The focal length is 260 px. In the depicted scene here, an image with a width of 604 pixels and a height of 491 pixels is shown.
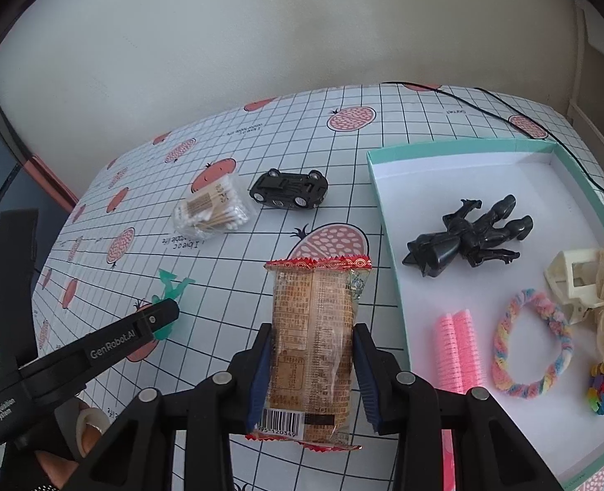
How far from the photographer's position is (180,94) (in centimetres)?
51.0

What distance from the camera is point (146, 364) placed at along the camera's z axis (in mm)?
192

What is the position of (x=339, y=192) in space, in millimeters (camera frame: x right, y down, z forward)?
(34, -49, 233)

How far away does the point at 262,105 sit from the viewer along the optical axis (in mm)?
414

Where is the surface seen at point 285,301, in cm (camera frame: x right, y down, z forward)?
(-0.8, 2.7, 12.1)

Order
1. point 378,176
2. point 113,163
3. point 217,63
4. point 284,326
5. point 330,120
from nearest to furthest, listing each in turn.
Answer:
point 284,326
point 378,176
point 330,120
point 217,63
point 113,163

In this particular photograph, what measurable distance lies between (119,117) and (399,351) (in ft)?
3.011

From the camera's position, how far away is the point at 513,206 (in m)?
0.143

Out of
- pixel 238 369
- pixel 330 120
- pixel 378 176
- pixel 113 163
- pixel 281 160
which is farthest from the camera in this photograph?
pixel 113 163

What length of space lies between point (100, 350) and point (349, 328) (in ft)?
0.395

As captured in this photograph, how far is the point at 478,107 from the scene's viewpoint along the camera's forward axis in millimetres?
252

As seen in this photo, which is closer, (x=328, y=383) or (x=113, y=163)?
(x=328, y=383)

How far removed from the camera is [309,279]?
0.402 feet

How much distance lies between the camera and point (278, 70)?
0.434 meters

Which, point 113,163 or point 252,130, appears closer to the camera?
point 252,130

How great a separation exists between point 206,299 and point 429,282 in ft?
0.597

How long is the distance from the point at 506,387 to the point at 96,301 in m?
0.456

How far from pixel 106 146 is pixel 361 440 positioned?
1087mm

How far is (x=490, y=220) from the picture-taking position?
14.6cm

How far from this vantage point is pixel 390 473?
99 millimetres

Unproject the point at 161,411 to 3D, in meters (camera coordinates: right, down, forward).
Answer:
(-0.046, 0.052, 0.059)

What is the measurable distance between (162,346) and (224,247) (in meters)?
0.114

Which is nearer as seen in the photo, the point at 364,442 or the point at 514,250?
the point at 364,442
